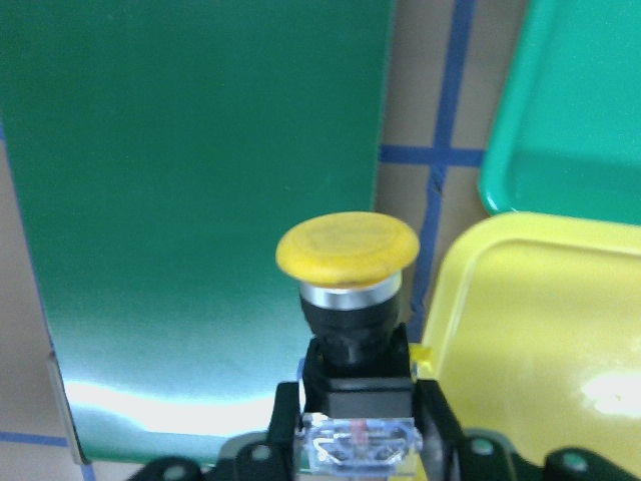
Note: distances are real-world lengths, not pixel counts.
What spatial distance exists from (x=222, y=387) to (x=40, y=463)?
24.6cm

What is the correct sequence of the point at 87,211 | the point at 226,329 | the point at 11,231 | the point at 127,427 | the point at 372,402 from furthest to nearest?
the point at 11,231 > the point at 127,427 > the point at 226,329 > the point at 87,211 > the point at 372,402

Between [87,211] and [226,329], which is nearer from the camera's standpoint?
[87,211]

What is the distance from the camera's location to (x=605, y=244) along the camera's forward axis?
231 mm

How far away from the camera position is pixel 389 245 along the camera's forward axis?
0.430 ft

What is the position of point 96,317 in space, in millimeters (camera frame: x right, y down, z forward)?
(-106, 36, 218)

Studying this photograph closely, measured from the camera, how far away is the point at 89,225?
0.653 feet

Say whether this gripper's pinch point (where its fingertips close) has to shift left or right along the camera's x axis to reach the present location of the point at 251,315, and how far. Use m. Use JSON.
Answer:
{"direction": "left", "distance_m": 0.044}

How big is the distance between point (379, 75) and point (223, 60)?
2.22 inches

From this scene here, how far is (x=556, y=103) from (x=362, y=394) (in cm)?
18.0

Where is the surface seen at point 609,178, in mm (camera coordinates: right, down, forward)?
(150, -32, 243)

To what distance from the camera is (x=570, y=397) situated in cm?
30.3

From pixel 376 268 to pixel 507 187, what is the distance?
5.39 inches

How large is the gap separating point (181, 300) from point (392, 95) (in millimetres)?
144

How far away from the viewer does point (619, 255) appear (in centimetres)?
26.2

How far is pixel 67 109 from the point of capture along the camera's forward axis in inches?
7.05

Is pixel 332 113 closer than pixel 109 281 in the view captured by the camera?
Yes

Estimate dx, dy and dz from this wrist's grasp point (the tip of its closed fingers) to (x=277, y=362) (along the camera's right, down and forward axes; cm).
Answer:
(-3.3, 0.0, 6.2)

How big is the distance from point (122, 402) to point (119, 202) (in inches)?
4.34

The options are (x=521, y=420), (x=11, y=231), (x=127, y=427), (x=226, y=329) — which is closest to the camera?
(x=226, y=329)

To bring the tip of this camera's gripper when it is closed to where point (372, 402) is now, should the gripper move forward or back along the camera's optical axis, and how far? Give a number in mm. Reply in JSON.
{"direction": "back", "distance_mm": 24}

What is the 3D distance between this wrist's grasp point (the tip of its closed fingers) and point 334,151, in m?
0.094

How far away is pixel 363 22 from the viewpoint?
0.161 m

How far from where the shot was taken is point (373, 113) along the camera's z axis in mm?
173

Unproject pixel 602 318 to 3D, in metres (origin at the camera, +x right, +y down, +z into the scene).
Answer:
(0.168, 0.046, 0.278)

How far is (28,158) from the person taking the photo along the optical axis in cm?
18.8

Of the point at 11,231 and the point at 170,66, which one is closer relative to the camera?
the point at 170,66
